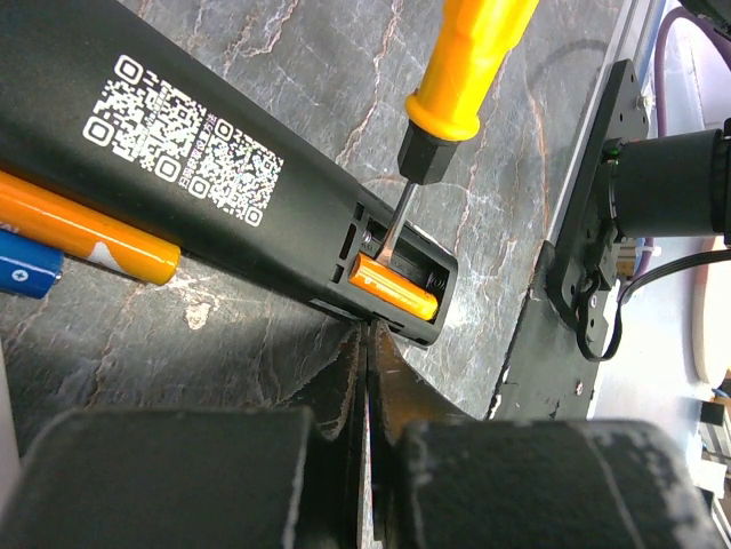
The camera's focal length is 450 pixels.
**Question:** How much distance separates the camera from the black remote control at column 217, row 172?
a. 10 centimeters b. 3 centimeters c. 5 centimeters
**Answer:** a

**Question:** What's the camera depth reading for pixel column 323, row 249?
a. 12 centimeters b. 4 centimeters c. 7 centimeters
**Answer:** a

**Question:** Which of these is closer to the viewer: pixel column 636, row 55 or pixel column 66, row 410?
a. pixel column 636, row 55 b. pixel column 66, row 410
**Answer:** b

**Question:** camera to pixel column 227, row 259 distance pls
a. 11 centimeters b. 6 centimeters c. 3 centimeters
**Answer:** a

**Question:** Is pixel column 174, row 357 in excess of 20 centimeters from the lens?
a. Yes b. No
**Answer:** b

